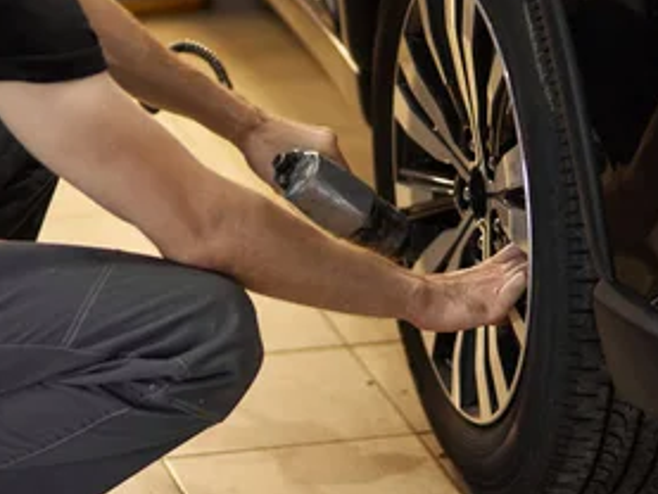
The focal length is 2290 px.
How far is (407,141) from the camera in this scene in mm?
3005

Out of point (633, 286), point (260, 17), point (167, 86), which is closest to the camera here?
point (633, 286)

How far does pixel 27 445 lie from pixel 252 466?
0.63m

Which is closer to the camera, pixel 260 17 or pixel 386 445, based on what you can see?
pixel 386 445

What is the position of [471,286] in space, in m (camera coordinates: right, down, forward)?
(0.16, 0.04, 2.56)

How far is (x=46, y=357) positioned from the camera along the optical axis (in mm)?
2411

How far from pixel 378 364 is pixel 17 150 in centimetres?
73

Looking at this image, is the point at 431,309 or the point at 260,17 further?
the point at 260,17

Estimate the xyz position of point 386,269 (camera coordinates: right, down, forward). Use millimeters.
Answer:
(60, 24, 2435)

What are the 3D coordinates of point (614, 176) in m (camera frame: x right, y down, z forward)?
(0.29, -0.07, 2.35)

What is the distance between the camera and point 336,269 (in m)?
2.40

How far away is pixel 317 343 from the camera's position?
3.36m

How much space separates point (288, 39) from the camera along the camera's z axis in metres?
4.60

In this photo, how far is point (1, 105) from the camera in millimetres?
2244

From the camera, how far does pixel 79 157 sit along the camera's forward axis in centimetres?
227

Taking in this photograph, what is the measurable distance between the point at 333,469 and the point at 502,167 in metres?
0.55

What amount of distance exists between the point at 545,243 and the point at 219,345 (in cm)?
38

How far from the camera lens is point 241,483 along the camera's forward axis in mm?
2964

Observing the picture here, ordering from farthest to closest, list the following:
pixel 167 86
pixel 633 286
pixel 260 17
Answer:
pixel 260 17 → pixel 167 86 → pixel 633 286

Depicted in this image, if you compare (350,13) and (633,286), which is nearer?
(633,286)

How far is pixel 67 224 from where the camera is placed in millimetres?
3713

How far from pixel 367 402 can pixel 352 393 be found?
0.11 ft

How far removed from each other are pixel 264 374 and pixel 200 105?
0.60 m
